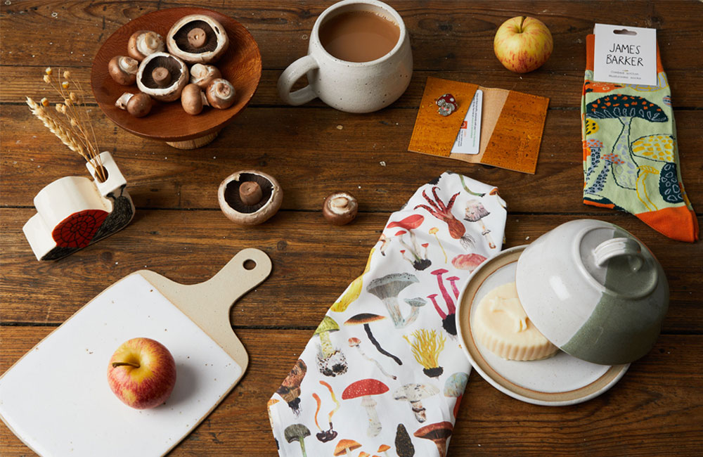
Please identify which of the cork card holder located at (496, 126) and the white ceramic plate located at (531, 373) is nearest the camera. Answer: The white ceramic plate.
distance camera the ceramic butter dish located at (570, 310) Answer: Roughly 812mm.
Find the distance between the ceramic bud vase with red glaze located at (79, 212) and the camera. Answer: Roughly 941mm.
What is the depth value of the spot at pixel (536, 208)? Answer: Roughly 1013mm.
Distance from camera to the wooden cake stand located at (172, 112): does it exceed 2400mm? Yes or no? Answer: No.
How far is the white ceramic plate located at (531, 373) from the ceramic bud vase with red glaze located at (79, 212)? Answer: Roughly 515mm.
